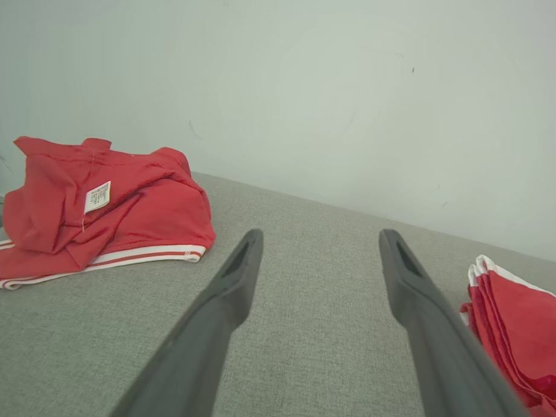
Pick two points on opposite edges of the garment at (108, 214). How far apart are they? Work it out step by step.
Actual size ≈ 18.8 cm
Edges: (3, 212), (210, 217)
Size in pixels = √((210 − 3)² + (217 − 212)²) = 207 px
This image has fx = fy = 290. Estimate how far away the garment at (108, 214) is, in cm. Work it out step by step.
Depth = focal length × actual size ÷ size in pixels = 290 × 18.8 ÷ 207 = 26.3 cm
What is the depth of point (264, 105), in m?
0.563
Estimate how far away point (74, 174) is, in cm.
27.3
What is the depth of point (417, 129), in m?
0.573
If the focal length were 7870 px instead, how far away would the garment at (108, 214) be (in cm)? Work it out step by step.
Depth = focal length × actual size ÷ size in pixels = 7870 × 18.8 ÷ 207 = 714.8 cm
